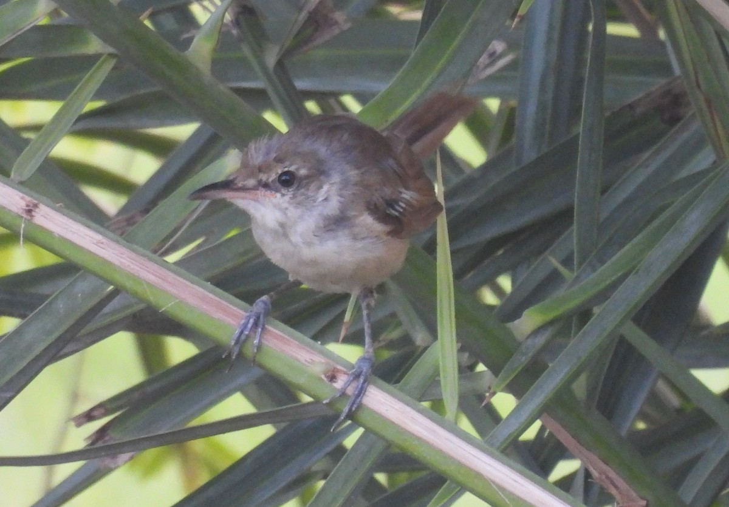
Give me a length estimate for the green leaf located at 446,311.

About 6.9 centimeters.

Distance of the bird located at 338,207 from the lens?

That's 45.7 centimeters.

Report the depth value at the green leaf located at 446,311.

35.5 centimeters from the camera.

